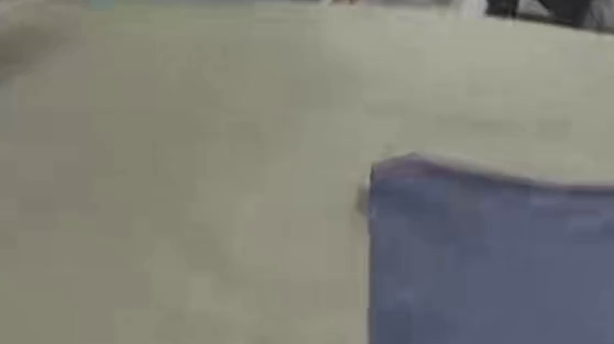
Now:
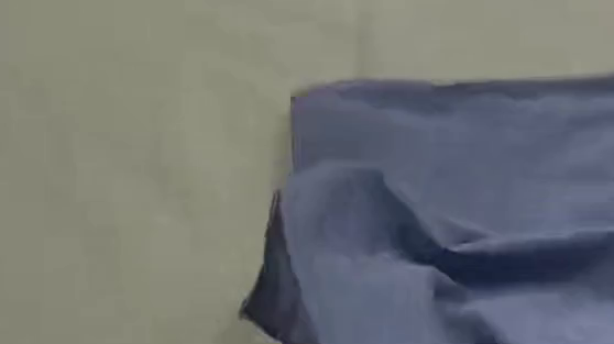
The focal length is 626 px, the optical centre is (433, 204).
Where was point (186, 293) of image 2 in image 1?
out of view
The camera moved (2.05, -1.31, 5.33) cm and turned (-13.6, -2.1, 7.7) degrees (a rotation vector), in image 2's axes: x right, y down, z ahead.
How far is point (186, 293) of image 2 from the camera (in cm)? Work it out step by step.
Match in image 1: out of view, so can't triangulate
Depth by eye ≈ 22.0 cm
